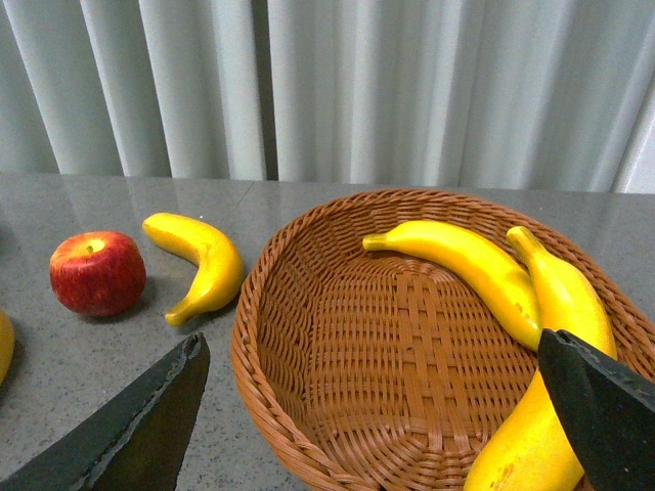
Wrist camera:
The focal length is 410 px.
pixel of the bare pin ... Not in frame.
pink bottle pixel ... Not in frame.
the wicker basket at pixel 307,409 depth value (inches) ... 10.0
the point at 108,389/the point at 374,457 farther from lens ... point at 108,389
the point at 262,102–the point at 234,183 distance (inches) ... 5.0
